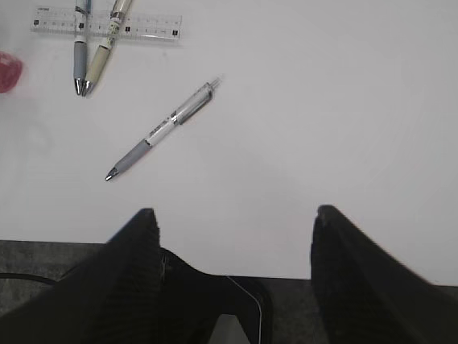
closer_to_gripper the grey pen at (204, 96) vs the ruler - the grey pen
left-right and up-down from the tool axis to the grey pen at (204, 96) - left 2.3 cm / down 5.3 cm
